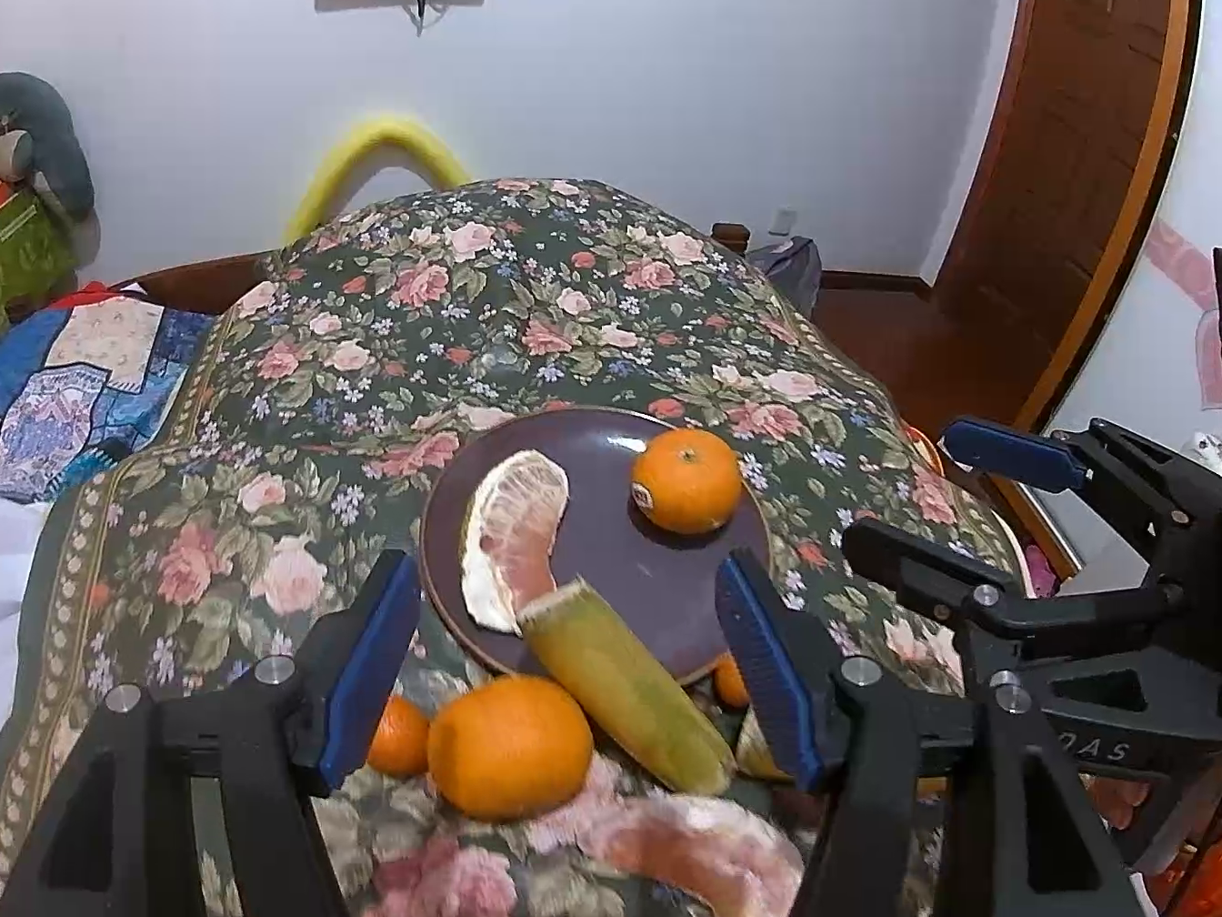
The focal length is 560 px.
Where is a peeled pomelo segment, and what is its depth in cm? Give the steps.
Position in the image: (521, 501)
Edge pixels: (463, 533), (553, 546)
Span in the image = √((553 − 463)² + (546 − 533)²) = 91 px
Real span ≈ 4.9 cm
Distance = focal length × real span / span in the image = 560 × 4.9 / 91 = 30.2 cm
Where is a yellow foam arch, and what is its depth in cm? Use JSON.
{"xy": [385, 131], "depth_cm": 121.8}
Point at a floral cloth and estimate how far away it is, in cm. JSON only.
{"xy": [415, 324], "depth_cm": 53.3}
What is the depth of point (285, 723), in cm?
6.3
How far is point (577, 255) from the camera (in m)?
0.618
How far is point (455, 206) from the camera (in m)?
0.622
